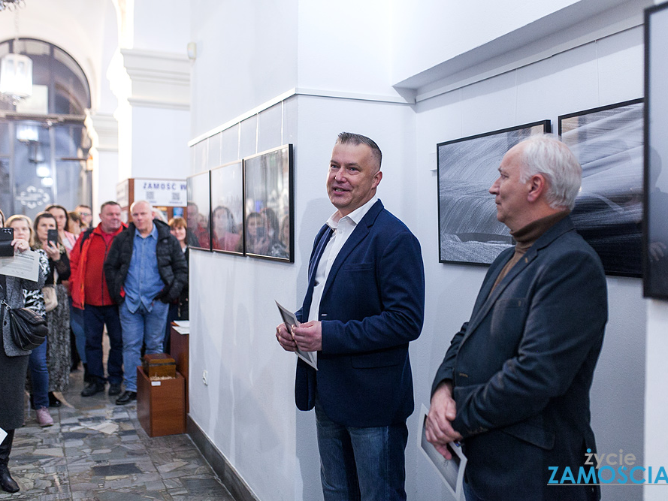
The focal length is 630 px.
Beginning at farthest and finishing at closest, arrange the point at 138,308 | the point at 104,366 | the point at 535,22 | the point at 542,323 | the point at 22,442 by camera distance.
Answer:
the point at 104,366 → the point at 138,308 → the point at 22,442 → the point at 535,22 → the point at 542,323

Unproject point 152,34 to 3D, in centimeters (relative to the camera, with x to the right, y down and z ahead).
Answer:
(-216, -258, 754)

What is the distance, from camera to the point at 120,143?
886 cm

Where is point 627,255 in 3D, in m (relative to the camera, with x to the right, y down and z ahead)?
(0.91, 0.02, 1.96)

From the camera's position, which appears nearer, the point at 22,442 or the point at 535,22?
the point at 535,22

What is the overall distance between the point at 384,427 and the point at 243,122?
209cm

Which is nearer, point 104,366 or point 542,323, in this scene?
point 542,323

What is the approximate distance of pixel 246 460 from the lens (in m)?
3.62

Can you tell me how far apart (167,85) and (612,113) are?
671cm

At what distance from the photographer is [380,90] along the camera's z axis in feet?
10.1

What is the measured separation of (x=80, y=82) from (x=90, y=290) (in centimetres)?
1189

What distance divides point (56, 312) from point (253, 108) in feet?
11.1

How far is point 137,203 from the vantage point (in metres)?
5.87

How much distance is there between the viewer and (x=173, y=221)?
6.77 meters

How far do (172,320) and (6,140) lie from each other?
1232 cm

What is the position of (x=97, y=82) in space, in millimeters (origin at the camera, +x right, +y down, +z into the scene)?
(-5130, -3648, 13693)

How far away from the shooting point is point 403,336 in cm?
217

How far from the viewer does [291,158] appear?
2.92 m

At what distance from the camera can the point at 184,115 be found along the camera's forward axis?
7981mm

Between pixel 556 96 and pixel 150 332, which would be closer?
pixel 556 96

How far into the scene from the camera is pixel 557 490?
60.4 inches

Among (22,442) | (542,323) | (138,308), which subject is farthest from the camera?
(138,308)

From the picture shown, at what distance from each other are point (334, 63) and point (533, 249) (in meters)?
1.69
